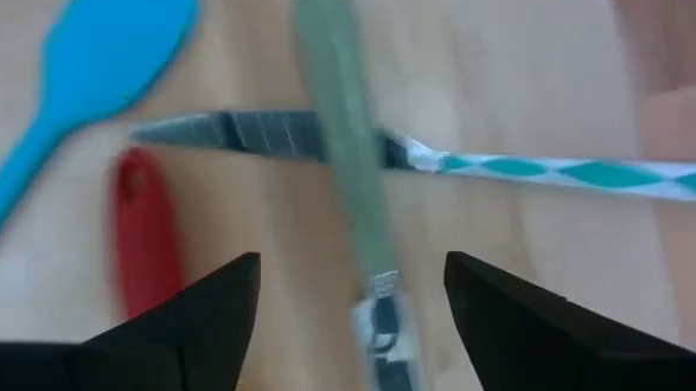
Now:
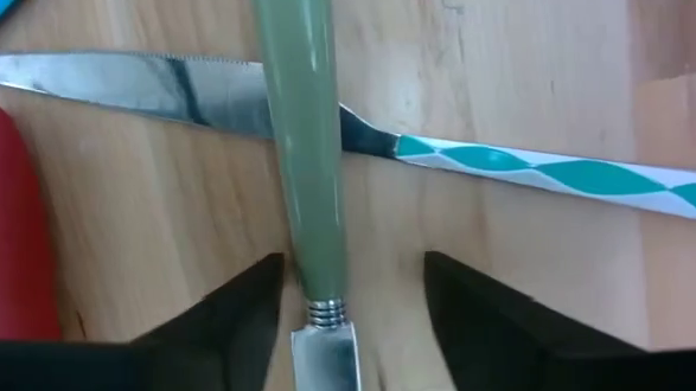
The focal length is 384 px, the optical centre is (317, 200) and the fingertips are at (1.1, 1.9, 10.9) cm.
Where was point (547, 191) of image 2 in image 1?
[569, 188]
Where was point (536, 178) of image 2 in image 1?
[559, 179]
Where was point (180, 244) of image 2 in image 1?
[278, 250]
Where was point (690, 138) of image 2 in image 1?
[692, 136]
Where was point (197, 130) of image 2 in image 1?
[285, 161]
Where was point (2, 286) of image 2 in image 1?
[157, 279]
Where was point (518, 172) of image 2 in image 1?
[544, 176]
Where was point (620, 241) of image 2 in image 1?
[640, 230]
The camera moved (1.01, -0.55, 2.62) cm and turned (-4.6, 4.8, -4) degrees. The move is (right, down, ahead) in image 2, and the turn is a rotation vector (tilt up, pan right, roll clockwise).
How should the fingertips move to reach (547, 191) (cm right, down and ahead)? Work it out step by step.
Same point in image 1: (569, 188)
Lens distortion: small, but the shift is too small to rely on once the turn is undone
Estimated depth: about 9.6 cm
Right of the camera = (x - centre x) * depth / focal length = (547 - 317) * 9.6 / 384 = 5.8 cm
Down from the camera = (y - centre y) * depth / focal length = (191 - 200) * 9.6 / 384 = -0.2 cm
Offset = (right, down, depth) - fingertips = (5.8, -0.2, 9.6) - (1.1, 1.9, 10.9) = (4.7, -2.1, -1.3) cm
Between the fingers? no
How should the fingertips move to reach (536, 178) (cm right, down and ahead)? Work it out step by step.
Same point in image 1: (559, 179)
Lens distortion: small
Corrected for the turn = (559, 179) rotated by (4.6, -4.8, 4) degrees = (519, 165)
Shift in x = 519 - 536 = -17 px
Pixels from centre = 519 - 317 = 202 px
Depth = (focal length * move right - pixels from centre * move ahead) / shift = (384 * 1.01 - 202 * 2.62) / (-17) = (387.84 - 529.24) / (-17) = -141.4 / (-17) = 8.3 cm
Right of the camera = (x - centre x) * depth / focal length = (536 - 317) * 8.3 / 384 = 4.7 cm
Down from the camera = (y - centre y) * depth / focal length = (178 - 200) * 8.3 / 384 = -0.5 cm
Offset = (right, down, depth) - fingertips = (4.7, -0.5, 8.3) - (1.1, 1.9, 10.9) = (3.6, -2.4, -2.6) cm
Between the fingers? no
